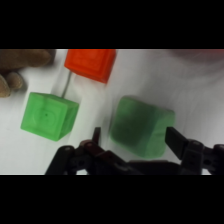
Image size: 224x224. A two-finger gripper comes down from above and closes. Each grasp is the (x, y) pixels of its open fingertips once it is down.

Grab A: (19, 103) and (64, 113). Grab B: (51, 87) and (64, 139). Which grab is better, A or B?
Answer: B

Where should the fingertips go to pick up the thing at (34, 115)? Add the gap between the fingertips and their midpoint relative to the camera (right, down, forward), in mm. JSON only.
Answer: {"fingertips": [[47, 87], [61, 140]], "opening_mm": 89, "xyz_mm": [-95, 2, 200]}

